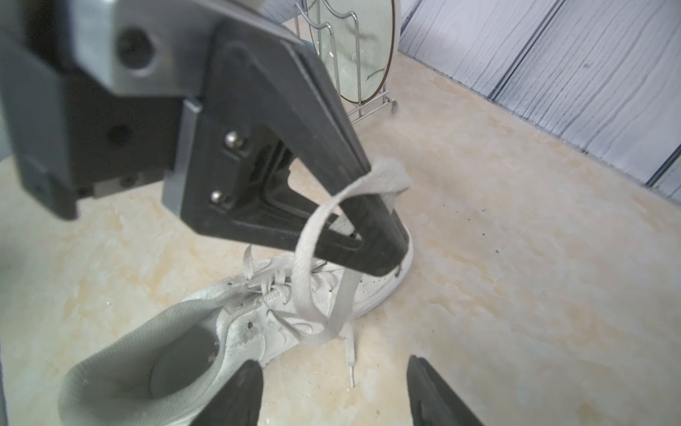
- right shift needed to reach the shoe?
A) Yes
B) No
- B
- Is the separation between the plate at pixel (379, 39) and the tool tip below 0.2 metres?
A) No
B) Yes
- A
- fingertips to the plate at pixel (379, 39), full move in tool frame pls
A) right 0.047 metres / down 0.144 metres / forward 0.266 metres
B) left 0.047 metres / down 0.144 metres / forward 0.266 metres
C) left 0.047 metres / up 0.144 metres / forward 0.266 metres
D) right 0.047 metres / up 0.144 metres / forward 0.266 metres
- D
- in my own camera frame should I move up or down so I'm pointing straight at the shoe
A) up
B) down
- B
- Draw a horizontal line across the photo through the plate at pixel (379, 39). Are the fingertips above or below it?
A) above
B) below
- B
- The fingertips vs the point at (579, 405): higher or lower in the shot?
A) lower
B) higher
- B
